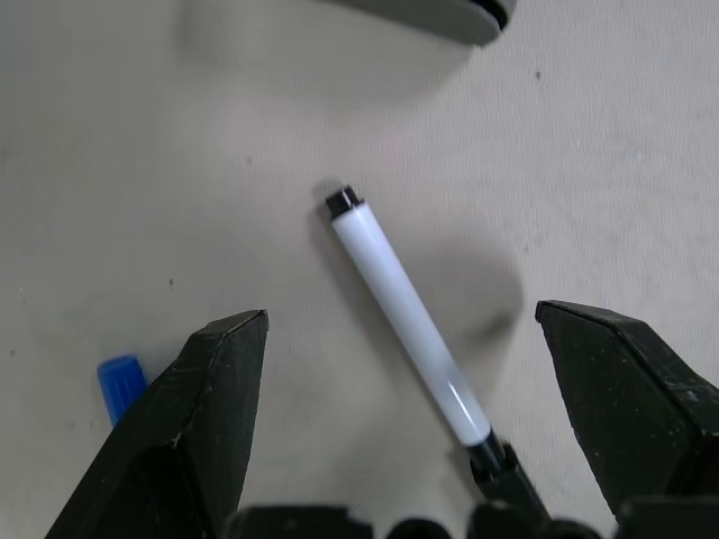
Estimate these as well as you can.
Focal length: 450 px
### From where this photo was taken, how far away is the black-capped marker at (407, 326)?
The black-capped marker at (407, 326) sits about 0.114m away.

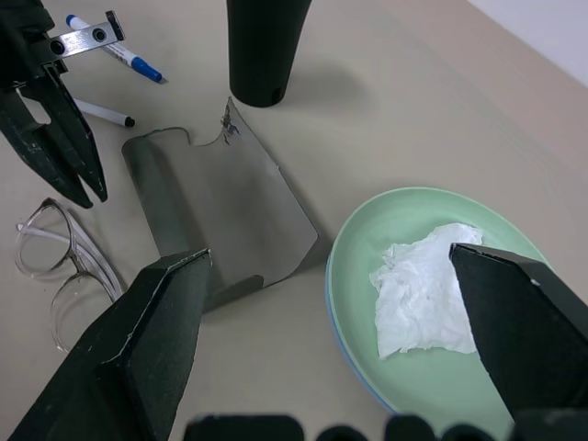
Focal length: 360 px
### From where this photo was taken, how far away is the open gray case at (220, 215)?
The open gray case at (220, 215) sits about 0.293m away.

